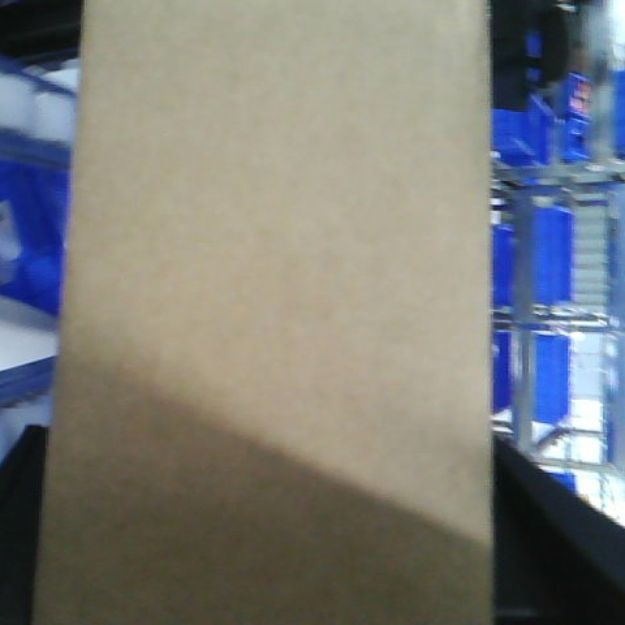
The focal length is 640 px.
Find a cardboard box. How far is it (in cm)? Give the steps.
Location: (276, 313)
Edge pixels: (63, 312), (490, 312)
Apparent span = 490 - 63 = 427 px
Physical span: about 5.6 cm
Depth = focal length * physical span / apparent span = 640 * 5.6 / 427 = 8.4 cm
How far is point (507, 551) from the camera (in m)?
0.09
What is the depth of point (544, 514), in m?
0.08
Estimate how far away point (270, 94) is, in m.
0.09
